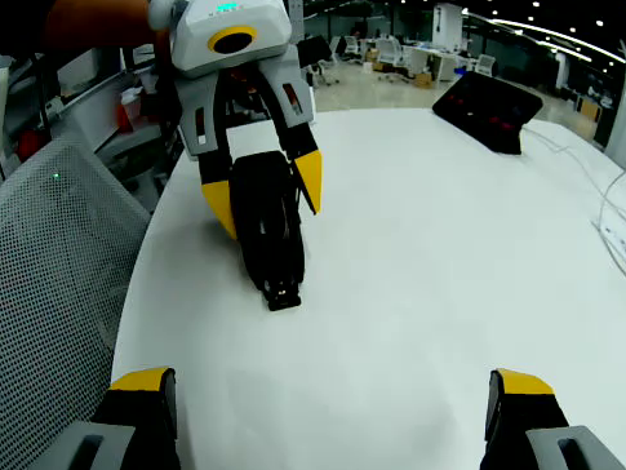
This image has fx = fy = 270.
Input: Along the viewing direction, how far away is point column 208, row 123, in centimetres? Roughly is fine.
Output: 18 centimetres
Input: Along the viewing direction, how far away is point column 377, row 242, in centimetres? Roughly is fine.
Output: 24 centimetres
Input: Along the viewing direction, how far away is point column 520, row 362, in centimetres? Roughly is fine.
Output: 13 centimetres
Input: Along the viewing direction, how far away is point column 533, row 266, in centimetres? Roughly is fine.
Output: 19 centimetres
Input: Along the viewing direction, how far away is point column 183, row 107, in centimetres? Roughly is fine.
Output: 17 centimetres
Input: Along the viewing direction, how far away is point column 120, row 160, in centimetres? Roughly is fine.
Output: 125 centimetres
